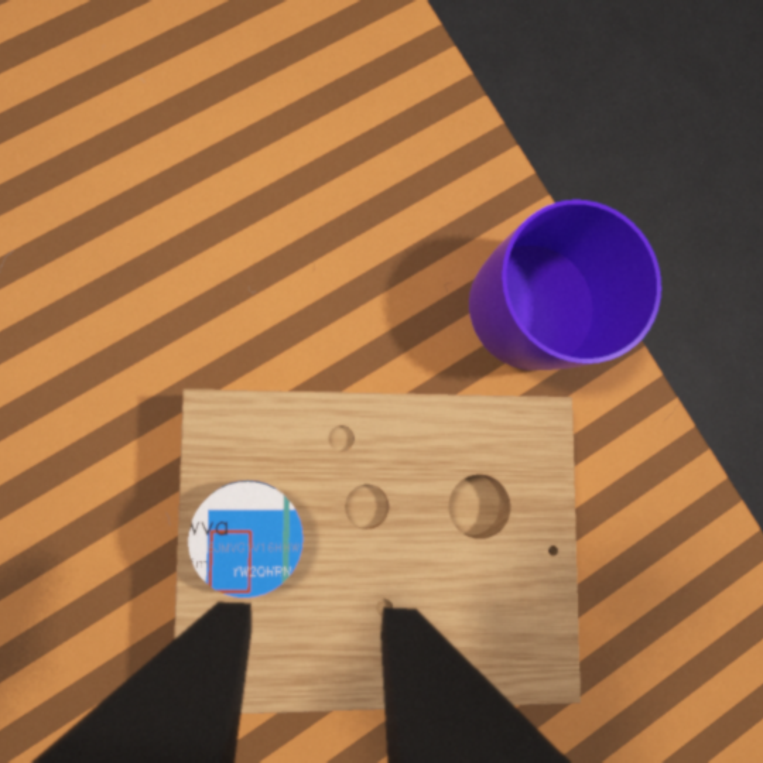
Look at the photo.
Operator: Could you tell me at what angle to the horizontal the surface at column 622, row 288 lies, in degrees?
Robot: 87 deg
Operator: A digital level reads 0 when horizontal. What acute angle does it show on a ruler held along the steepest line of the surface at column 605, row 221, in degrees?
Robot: 89 deg
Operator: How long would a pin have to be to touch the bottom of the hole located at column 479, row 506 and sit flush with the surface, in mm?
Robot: 12 millimetres
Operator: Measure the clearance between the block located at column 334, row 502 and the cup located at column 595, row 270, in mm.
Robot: 11 millimetres
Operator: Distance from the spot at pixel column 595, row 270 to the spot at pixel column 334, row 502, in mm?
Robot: 150 millimetres
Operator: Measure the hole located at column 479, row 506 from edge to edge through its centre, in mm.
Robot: 25 millimetres
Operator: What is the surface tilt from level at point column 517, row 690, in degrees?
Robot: 0 deg
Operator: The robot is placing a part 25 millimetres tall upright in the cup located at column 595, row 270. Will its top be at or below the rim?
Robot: Yes
